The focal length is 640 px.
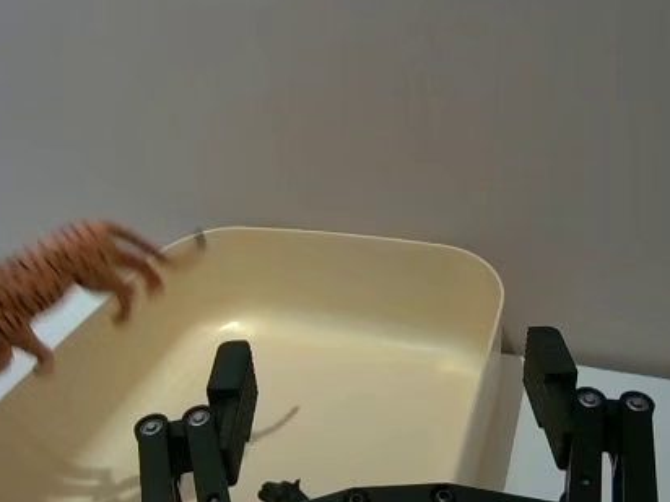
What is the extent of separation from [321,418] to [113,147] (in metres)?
0.247

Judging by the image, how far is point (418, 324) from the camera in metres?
0.438

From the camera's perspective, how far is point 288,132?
40.7cm

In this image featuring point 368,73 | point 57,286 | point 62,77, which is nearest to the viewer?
point 57,286

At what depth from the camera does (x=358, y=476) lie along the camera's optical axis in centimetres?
38.4

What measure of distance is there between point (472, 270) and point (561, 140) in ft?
0.330

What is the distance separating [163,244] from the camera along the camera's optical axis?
0.520m

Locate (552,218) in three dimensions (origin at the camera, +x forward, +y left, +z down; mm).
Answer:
(368, -128, -19)

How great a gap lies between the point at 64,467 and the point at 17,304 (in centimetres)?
15.3

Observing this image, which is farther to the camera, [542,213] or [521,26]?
[542,213]

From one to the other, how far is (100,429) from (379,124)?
0.263m

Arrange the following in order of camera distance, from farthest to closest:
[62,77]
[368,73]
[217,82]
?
1. [62,77]
2. [217,82]
3. [368,73]

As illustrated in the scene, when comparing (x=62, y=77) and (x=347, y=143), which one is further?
(x=62, y=77)

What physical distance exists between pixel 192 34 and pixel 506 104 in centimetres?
19.5

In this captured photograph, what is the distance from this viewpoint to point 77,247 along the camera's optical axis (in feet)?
1.003

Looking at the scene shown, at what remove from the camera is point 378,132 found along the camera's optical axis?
1.249 ft

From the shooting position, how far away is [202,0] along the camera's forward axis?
37.5 centimetres

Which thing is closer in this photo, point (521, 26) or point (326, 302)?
point (521, 26)

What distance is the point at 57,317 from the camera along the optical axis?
1.867 feet

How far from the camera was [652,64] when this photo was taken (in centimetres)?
29.7

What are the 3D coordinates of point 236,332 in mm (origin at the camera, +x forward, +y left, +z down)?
(493, 73, 61)

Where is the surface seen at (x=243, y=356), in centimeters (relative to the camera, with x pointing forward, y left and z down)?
(17.3, 2.4, 2.8)

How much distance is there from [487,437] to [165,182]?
287mm
